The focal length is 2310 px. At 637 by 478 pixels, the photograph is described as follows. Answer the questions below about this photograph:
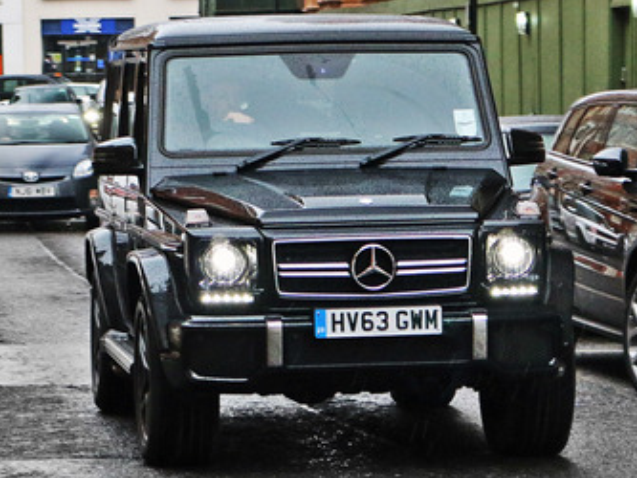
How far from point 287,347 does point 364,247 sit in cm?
50

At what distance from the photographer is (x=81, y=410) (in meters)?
12.0

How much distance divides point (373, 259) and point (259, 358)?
0.61 metres

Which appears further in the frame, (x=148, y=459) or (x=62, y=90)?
(x=62, y=90)

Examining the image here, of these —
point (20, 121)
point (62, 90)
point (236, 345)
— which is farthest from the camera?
point (62, 90)

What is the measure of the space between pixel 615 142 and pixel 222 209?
16.2 feet

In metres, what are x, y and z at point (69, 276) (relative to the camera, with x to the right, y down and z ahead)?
(-2.39, 0.36, 22.27)

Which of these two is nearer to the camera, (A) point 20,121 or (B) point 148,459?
(B) point 148,459

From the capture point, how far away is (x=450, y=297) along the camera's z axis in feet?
30.7

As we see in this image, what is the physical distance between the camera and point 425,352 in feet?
30.5

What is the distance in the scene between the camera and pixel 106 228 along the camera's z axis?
459 inches

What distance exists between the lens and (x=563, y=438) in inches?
392

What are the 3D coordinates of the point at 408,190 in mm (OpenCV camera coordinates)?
(376, -204, 9682)

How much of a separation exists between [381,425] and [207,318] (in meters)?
2.24

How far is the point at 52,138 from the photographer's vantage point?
30561 millimetres

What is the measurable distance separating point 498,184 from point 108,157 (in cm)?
173

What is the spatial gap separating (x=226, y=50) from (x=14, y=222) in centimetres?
2189

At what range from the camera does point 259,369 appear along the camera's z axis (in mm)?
9214

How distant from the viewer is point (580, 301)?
14.1 metres

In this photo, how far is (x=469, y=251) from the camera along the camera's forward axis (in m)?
9.36

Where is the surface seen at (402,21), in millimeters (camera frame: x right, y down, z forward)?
(394, -1016, 10812)

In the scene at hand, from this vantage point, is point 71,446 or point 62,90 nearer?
point 71,446

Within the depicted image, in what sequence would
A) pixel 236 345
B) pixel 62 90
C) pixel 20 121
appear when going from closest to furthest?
pixel 236 345
pixel 20 121
pixel 62 90
